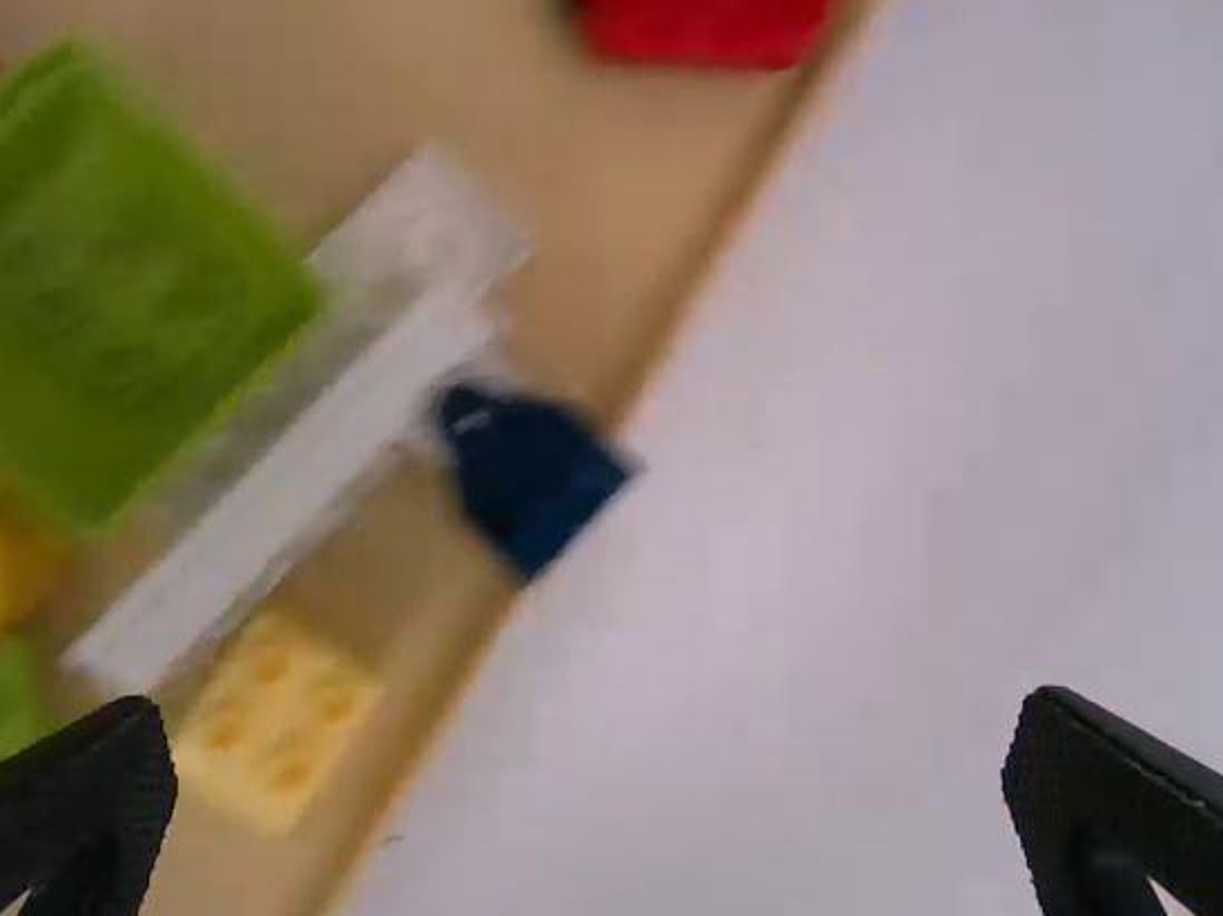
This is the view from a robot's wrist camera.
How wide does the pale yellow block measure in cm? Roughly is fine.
about 3 centimeters
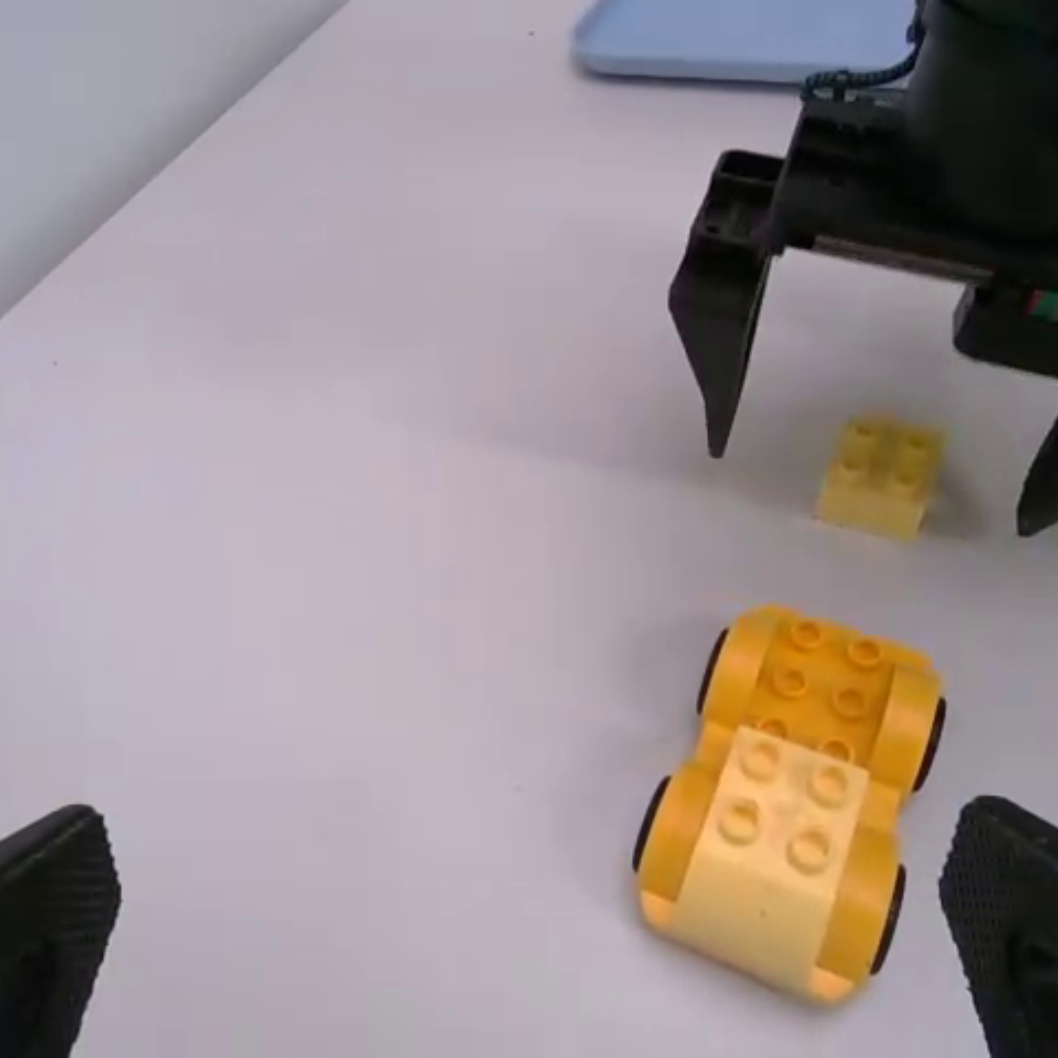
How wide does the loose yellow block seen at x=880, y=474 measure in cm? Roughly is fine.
about 3 centimeters
